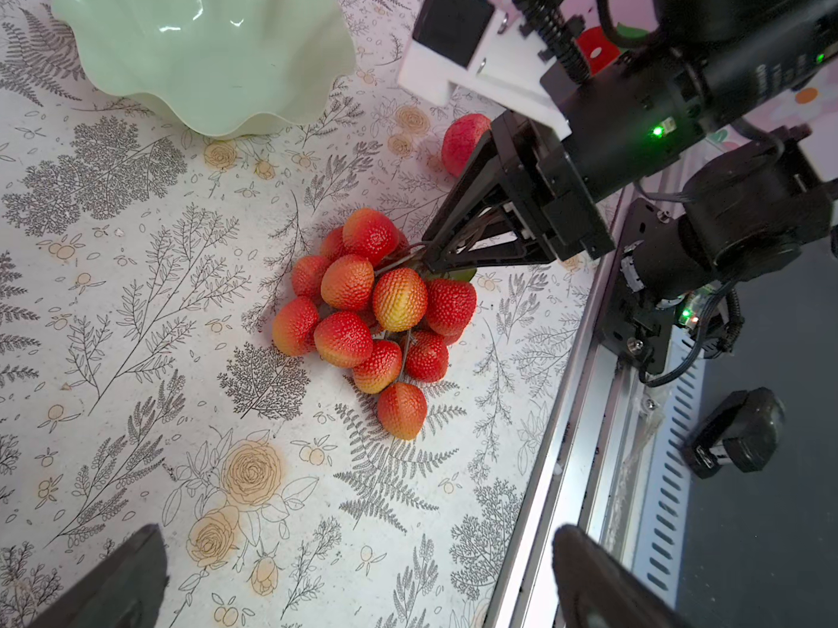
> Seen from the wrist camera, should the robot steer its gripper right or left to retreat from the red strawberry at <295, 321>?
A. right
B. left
A
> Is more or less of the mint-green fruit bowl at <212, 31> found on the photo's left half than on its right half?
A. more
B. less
A
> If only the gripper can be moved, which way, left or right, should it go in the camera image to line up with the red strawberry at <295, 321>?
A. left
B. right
A
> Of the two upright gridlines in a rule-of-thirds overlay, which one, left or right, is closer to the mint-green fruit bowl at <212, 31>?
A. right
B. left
B
